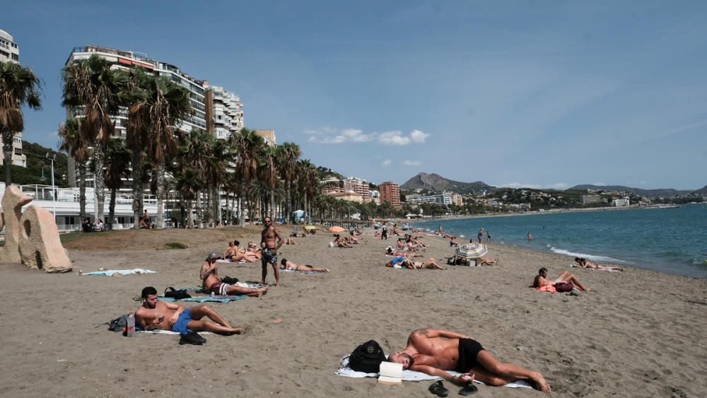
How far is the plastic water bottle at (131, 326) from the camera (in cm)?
578.1
